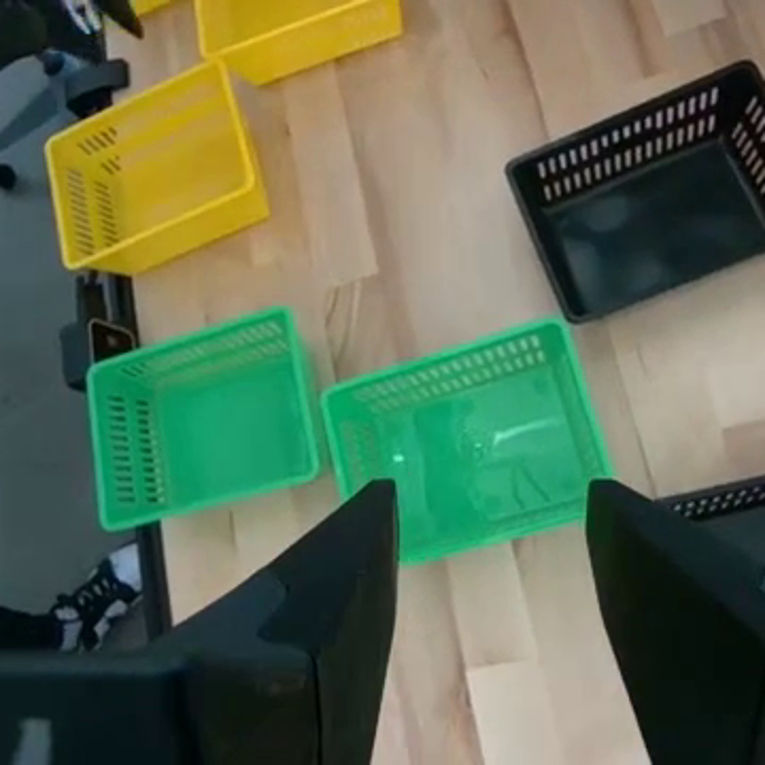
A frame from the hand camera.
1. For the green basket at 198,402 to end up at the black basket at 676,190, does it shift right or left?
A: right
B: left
A
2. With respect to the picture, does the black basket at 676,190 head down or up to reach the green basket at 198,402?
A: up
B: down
B
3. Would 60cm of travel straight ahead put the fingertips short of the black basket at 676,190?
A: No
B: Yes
A
